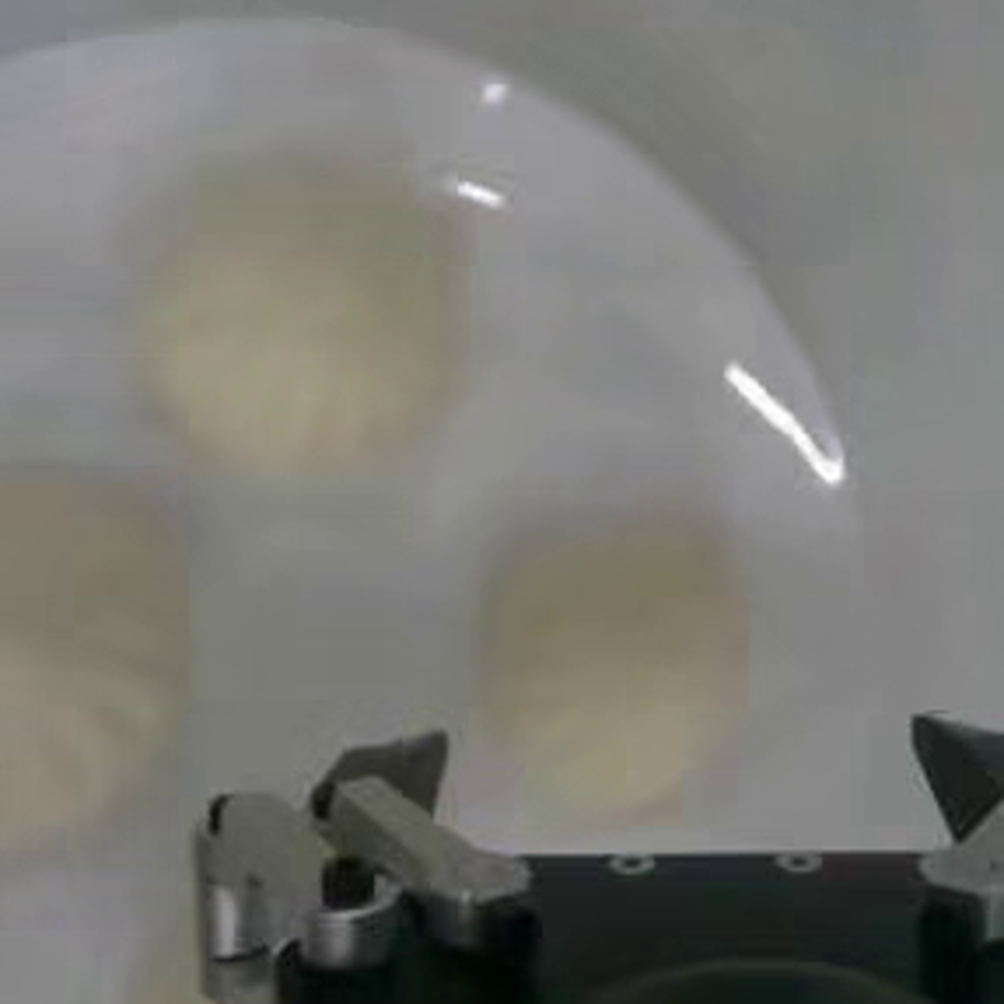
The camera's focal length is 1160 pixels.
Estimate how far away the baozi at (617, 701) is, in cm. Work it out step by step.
Actual span ~ 8.4 cm
Endpoints: (617, 522), (617, 820)
Span in the image = 820 - 522 = 298 px
Depth = focal length * actual span / span in the image = 1160 * 8.4 / 298 = 32.7 cm
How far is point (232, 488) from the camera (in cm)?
28.4
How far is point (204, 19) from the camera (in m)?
0.300
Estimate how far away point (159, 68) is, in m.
0.268
